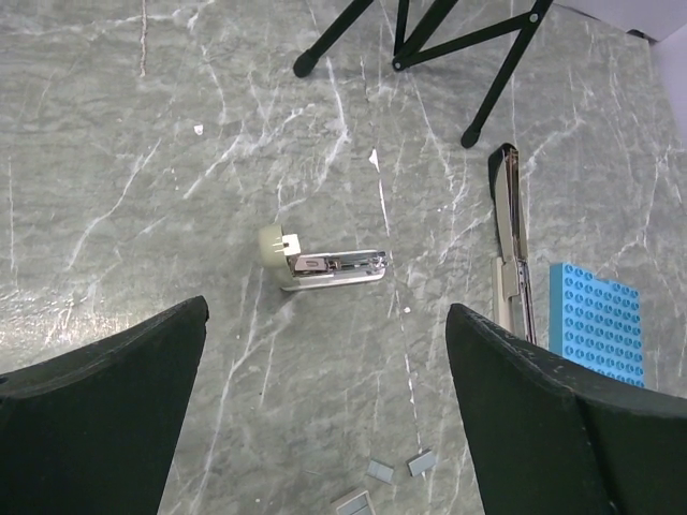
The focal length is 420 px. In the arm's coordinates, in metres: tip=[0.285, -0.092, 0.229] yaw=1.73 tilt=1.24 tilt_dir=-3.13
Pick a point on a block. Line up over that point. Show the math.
Block: pixel (423, 461)
Going straight down, the gripper lands at: (230, 360)
Error right in the picture: about 0.177 m
Error up in the picture: about -0.081 m
Picture right, in the arm's axes = (cos(yaw), sin(yaw)) = (cos(1.73), sin(1.73)) = (-0.159, 0.987)
Picture up, in the arm's axes = (-sin(yaw), cos(yaw)) = (-0.987, -0.159)
Move = error right * picture right + error up * picture up = 0.177 * (-0.159, 0.987) + (-0.081) * (-0.987, -0.159) = (0.052, 0.188) m
Goal = tip + move = (0.285, -0.092) + (0.052, 0.188) = (0.337, 0.096) m
Distance to move = sqrt(0.052^2 + 0.188^2) = 0.195 m
Already lined up (within 0.02 m)? 0.195 >= 0.02, so no
